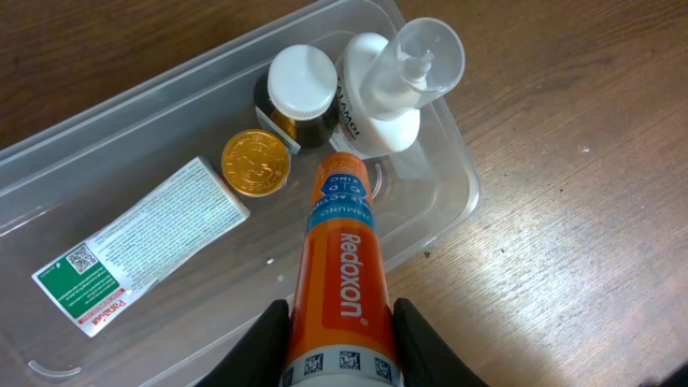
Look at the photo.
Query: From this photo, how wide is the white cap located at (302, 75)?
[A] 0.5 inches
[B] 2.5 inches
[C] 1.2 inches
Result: C
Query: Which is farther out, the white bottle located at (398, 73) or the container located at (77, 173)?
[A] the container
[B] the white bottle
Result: A
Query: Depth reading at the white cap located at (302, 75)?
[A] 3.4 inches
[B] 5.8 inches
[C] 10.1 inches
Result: B
